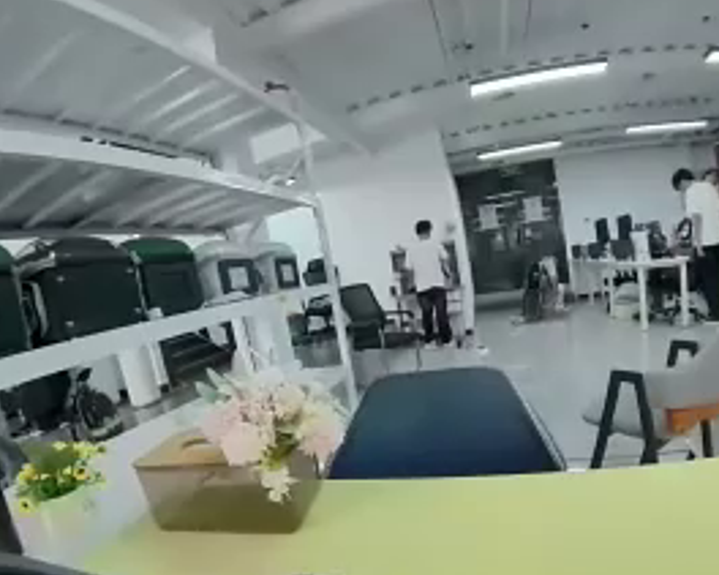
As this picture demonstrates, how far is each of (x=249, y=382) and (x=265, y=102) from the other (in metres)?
1.67

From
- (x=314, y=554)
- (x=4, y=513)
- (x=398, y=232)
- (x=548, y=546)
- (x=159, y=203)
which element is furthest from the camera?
(x=398, y=232)

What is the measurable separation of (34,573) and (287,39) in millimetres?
3201

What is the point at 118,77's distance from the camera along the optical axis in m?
1.24

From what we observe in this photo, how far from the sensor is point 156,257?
1113mm

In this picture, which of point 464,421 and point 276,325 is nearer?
point 464,421

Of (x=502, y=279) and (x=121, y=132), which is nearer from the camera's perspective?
(x=121, y=132)

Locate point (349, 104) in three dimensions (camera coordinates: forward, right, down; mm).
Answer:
(4644, -83, -2064)

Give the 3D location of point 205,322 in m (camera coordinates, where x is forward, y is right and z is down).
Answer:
(1.099, -0.428, 0.089)

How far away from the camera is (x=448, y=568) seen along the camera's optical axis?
0.32 metres

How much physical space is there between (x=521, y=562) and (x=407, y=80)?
4.60 metres

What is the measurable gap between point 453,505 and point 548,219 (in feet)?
19.62

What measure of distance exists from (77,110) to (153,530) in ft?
5.07

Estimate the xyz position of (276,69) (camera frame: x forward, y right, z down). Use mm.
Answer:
(3310, -646, -1825)

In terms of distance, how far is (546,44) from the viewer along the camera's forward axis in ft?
12.07

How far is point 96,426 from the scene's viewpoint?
7.830ft

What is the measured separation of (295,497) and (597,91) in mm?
5956

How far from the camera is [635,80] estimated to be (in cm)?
441.4

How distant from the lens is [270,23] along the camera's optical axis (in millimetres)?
2684

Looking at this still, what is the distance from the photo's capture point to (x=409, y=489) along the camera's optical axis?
1.552 feet

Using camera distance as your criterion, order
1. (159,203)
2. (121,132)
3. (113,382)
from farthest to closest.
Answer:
(113,382)
(121,132)
(159,203)

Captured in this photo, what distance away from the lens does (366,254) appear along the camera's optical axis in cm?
561.2

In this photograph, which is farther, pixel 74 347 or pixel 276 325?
pixel 276 325
